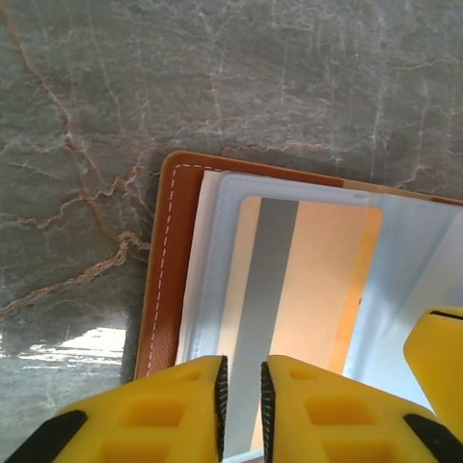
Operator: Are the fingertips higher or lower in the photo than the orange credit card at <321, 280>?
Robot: lower
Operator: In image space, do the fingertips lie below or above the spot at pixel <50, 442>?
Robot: above
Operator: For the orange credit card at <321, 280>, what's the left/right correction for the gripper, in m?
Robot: 0.024 to the right
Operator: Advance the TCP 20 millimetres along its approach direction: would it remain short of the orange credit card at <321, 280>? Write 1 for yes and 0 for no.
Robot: 1
